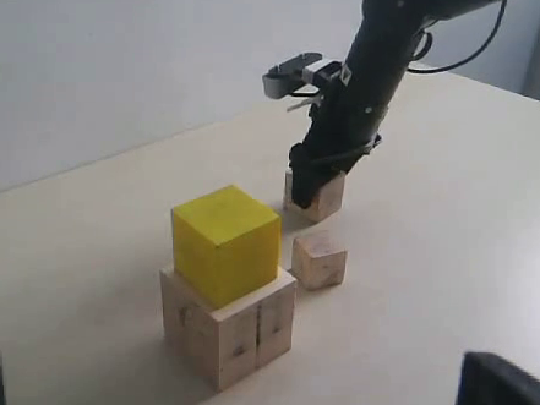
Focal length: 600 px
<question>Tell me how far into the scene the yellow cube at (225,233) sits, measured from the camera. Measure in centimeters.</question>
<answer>around 42.8 cm</answer>
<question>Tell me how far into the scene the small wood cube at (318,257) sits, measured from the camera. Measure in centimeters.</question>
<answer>around 56.8 cm</answer>
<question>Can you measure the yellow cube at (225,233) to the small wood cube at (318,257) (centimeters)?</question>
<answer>around 16.6 cm</answer>
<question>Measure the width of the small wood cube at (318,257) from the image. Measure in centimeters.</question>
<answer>around 5.3 cm</answer>
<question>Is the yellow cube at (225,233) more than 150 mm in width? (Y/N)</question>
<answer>N</answer>
